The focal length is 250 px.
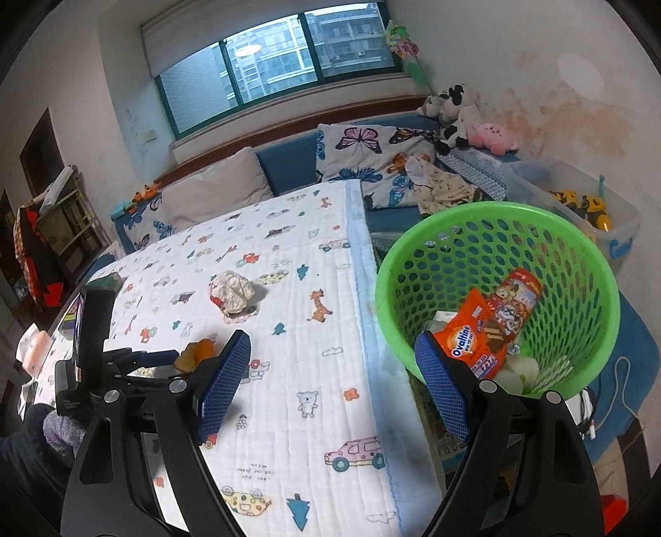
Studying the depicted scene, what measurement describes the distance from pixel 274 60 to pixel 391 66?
95.4 centimetres

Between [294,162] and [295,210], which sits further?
[294,162]

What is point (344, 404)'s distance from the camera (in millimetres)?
192

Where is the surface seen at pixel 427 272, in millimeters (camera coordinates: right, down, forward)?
(128, 7, 328)

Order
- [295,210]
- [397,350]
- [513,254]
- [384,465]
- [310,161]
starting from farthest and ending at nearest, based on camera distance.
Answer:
[310,161] → [295,210] → [513,254] → [397,350] → [384,465]

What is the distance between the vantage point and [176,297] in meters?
0.385

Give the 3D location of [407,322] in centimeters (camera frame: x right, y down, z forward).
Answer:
(9.3, 6.9, 30.1)

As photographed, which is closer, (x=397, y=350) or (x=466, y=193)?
(x=397, y=350)

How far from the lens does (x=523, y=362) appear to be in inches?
8.21

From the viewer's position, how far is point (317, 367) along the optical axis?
0.228 metres

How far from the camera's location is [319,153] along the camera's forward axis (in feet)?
3.805

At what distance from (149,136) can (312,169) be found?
1434 millimetres

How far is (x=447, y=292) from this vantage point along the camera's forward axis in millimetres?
365

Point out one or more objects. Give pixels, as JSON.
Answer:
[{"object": "window", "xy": [273, 62]}]

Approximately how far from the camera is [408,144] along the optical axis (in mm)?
1085

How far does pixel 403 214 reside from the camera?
3.303 feet

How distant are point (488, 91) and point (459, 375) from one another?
1.316m

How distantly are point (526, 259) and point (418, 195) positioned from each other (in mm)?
762
